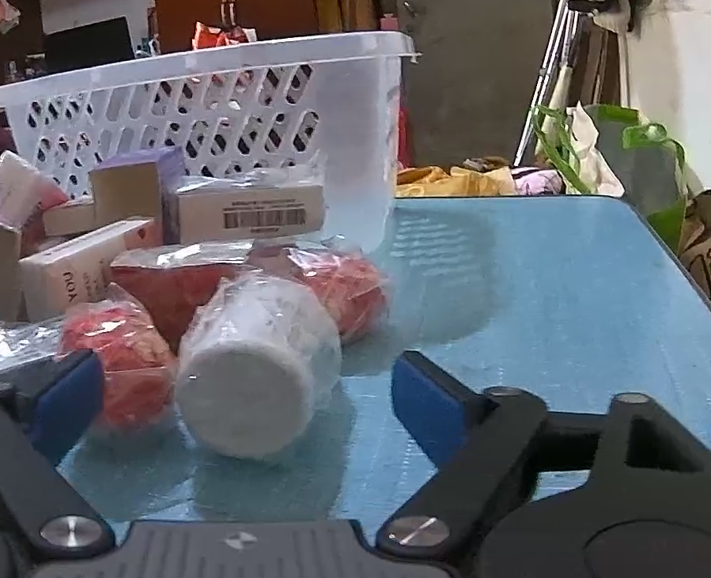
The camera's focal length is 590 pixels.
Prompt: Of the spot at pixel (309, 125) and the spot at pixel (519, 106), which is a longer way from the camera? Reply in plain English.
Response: Of the pair the spot at pixel (309, 125) and the spot at pixel (519, 106), the one farther out is the spot at pixel (519, 106).

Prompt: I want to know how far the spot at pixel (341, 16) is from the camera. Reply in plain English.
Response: From where the picture was taken, the spot at pixel (341, 16) is about 2.60 meters away.

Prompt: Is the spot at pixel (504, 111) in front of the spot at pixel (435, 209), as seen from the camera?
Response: no

